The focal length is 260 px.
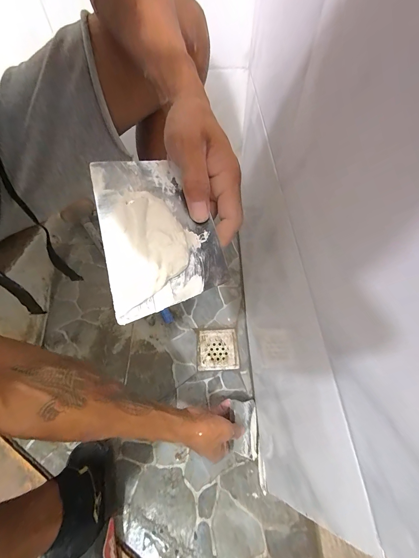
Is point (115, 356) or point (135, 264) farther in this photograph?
point (115, 356)

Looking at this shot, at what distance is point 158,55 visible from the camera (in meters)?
0.249

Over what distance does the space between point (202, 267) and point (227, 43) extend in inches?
21.05

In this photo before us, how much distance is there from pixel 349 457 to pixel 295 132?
0.956ft

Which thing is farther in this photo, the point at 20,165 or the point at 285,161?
the point at 20,165

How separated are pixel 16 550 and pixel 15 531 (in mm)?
15

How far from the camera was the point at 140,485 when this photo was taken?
1.533 feet

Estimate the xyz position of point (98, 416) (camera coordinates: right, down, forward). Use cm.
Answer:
(-12.7, 15.8, 29.5)

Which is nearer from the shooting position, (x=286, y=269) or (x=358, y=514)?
(x=358, y=514)

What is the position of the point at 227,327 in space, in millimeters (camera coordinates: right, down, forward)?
(44, 122, 651)

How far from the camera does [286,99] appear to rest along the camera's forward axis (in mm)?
291

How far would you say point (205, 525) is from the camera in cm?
43.7

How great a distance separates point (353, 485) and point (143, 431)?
0.258 metres

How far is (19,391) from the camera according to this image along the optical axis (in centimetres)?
24.1

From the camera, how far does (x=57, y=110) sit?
0.338 meters

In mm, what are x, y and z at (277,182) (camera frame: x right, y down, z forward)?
(88, -124, 333)

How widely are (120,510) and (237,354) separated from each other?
35.4cm

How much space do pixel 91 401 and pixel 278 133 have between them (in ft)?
1.291

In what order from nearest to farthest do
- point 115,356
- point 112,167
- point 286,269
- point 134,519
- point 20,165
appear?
point 112,167
point 286,269
point 20,165
point 134,519
point 115,356

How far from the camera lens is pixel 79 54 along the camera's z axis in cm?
31.8

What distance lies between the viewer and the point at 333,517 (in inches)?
7.87

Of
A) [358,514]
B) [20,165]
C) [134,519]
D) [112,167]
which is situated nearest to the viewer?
[358,514]

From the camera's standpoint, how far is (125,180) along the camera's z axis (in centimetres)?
22.5
